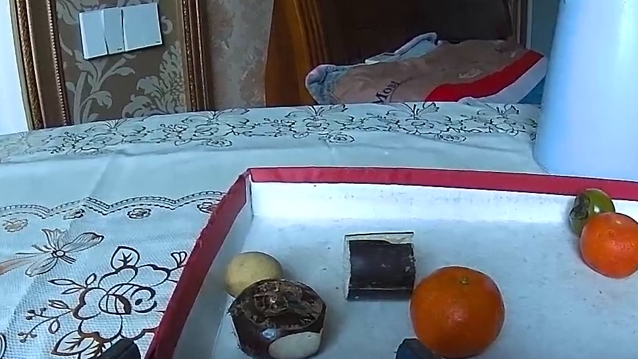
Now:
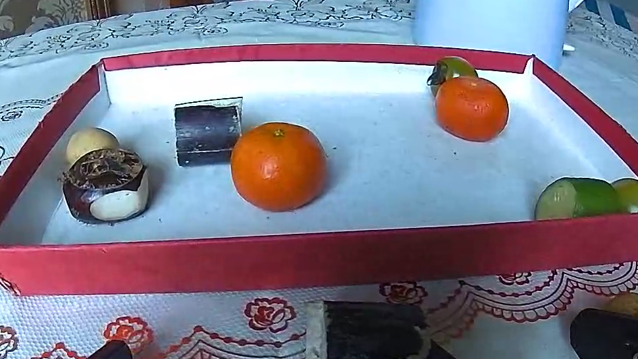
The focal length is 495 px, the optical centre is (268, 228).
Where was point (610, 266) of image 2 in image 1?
out of view
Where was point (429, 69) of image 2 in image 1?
[568, 199]
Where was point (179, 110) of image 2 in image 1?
[352, 244]
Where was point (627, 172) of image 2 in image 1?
out of view
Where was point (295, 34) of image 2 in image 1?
[426, 149]
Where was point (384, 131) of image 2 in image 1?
[535, 267]
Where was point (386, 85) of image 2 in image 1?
[528, 215]
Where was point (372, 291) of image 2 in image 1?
out of view
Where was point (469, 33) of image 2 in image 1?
[592, 156]
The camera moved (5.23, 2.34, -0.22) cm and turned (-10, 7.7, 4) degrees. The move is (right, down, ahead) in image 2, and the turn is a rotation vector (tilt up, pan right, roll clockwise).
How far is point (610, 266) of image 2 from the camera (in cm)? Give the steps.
In image 1: out of view, so can't triangulate
Depth by eye ≈ 19.0 cm
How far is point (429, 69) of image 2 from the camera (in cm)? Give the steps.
In image 1: (568, 199)
Lens distortion: too large to triangulate
Depth by eye ≈ 31.7 cm
